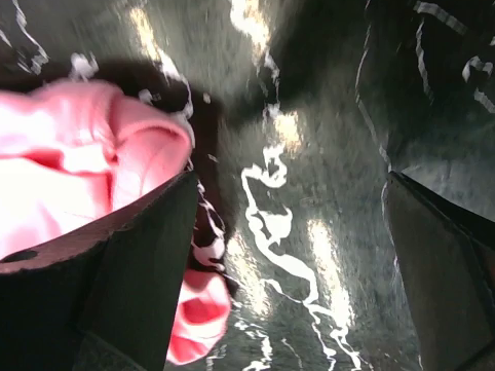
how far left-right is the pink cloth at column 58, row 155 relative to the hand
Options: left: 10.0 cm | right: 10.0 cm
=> left: 10.0 cm
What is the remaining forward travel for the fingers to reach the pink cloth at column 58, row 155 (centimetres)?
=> 2.1 cm
